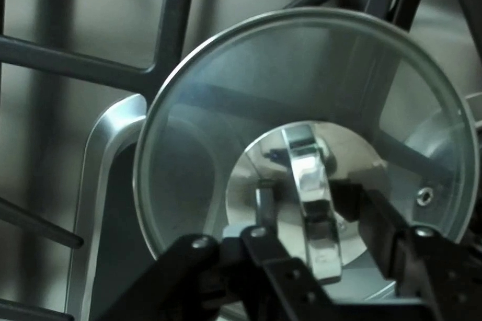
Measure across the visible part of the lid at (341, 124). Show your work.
True span ≈ 16.5 cm
Edges: (139, 136), (470, 118)
Span in the image = √((470 − 139)² + (136 − 118)²) = 331 px
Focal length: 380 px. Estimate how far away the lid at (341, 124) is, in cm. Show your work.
Depth = focal length × true span ÷ span in the image = 380 × 16.5 ÷ 331 = 18.9 cm
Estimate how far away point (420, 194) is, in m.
0.206
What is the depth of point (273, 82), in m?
0.190
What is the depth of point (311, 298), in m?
0.088
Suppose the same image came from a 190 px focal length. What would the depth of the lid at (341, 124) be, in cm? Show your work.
Depth = focal length × true span ÷ span in the image = 190 × 16.5 ÷ 331 = 9.5 cm
